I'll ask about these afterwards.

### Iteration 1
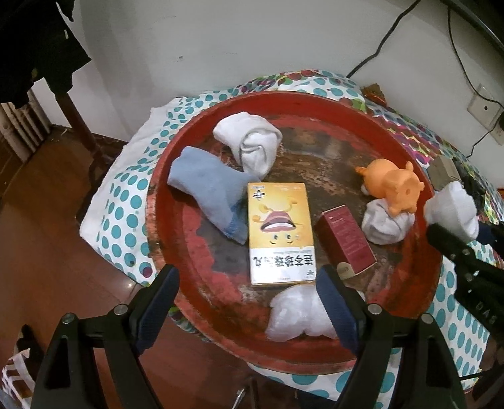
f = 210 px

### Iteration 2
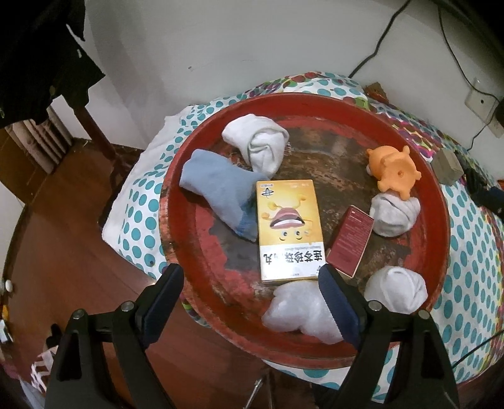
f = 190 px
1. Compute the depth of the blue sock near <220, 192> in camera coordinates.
Around 165 millimetres.
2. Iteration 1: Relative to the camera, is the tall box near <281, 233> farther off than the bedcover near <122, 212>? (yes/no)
no
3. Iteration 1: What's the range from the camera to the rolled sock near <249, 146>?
Roughly 195 millimetres.
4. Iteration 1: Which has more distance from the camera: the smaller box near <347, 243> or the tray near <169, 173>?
The tray sits farther back.
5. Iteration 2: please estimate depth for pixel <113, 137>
1025 millimetres from the camera.
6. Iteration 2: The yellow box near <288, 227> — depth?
The depth is 152 millimetres.
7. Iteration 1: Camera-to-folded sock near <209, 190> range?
Roughly 170 millimetres.
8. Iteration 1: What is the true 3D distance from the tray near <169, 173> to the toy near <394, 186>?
It's about 219 millimetres.
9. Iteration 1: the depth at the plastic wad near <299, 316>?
About 123 millimetres from the camera.
